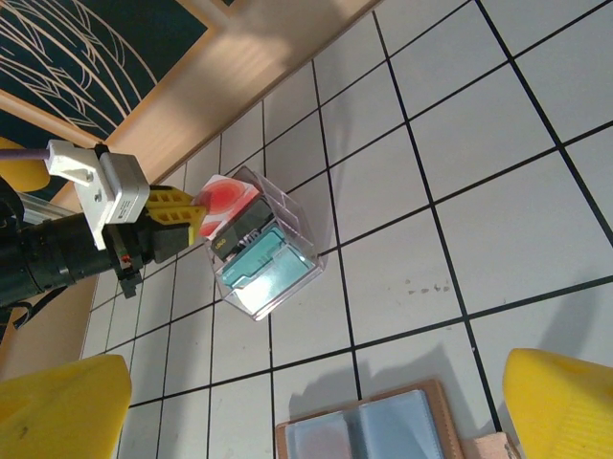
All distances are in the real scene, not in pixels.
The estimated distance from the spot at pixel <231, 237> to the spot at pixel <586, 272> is 0.310 metres.
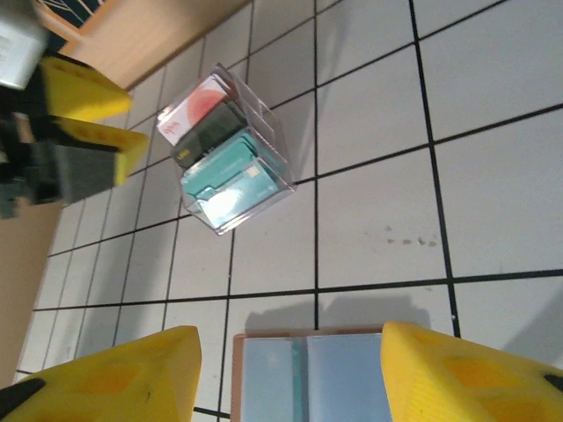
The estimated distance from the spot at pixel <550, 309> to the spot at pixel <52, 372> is 0.223 metres.
